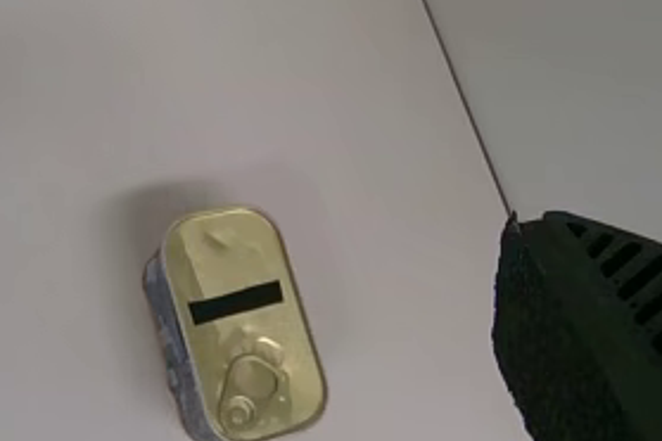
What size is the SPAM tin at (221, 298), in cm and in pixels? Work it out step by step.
Real size ≈ 10.0 cm
Opposite edges: (194, 212), (267, 440)
Apparent size = √((267 - 194)² + (440 - 212)²) = 239 px
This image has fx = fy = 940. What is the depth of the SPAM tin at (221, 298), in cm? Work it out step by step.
Distance from the camera = focal length × real size / apparent size = 940 × 10.0 / 239 = 39.3 cm
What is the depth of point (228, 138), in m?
0.479
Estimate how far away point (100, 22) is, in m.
0.476
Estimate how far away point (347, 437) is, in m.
0.446
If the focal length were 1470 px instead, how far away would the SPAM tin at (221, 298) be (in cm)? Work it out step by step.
Distance from the camera = focal length × real size / apparent size = 1470 × 10.0 / 239 = 61.5 cm
